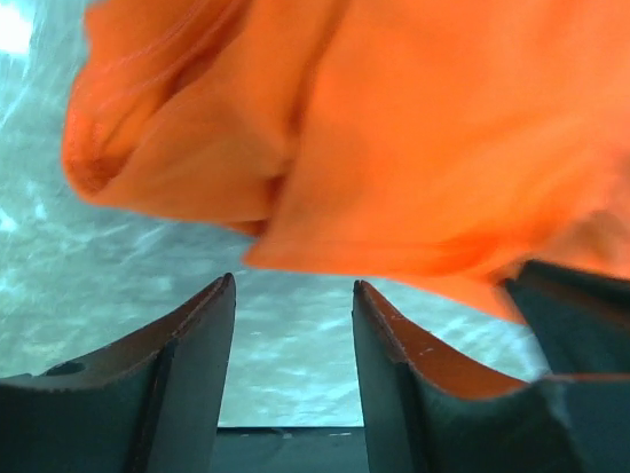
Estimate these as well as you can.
Which is nearer in depth, pixel (x=485, y=17) or pixel (x=576, y=154)? Pixel (x=485, y=17).
Which is nearer in depth, pixel (x=485, y=468) or pixel (x=337, y=85)? Pixel (x=485, y=468).
Which is nearer in depth, pixel (x=522, y=221) or pixel (x=312, y=136)? Pixel (x=312, y=136).
I want to know how far pixel (x=339, y=200) is from the camera. Measure in cm. A rough figure will do. 18 centimetres.
